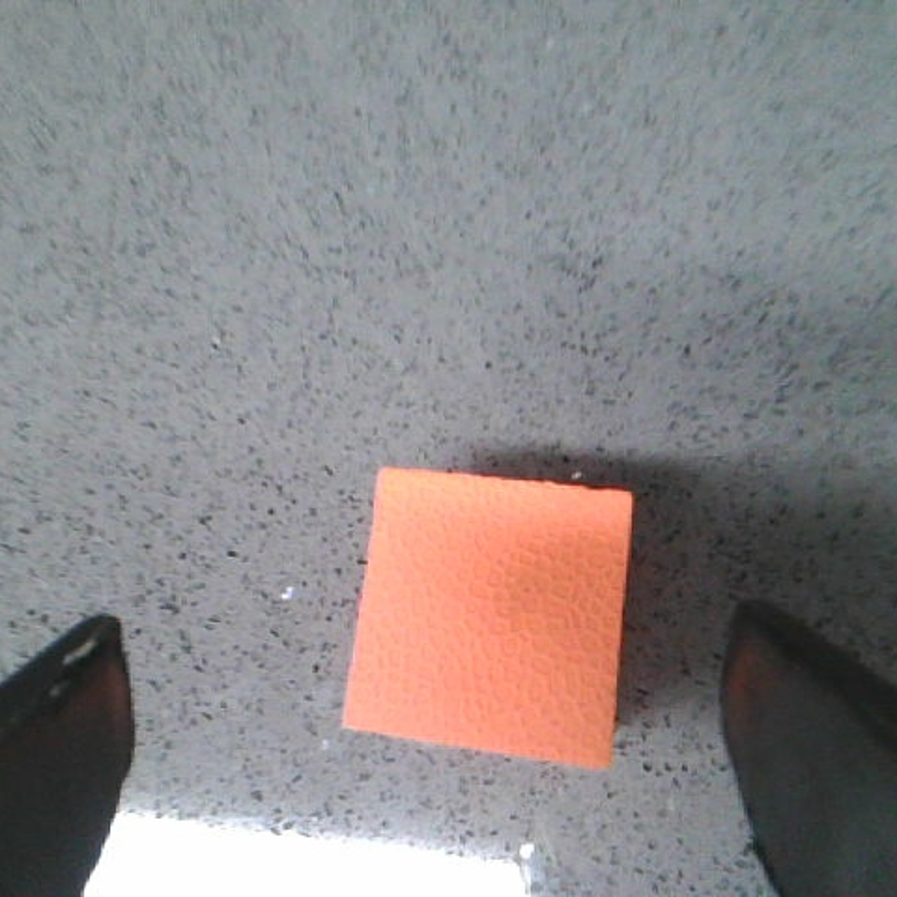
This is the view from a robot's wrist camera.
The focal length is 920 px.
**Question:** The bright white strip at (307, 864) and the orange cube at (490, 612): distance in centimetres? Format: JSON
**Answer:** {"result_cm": 10.7}

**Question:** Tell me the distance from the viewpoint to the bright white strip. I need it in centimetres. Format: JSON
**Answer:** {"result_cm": 26.0}

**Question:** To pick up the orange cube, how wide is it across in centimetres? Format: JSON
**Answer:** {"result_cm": 5.9}

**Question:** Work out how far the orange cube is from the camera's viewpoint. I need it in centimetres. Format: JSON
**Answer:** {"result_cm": 20.8}

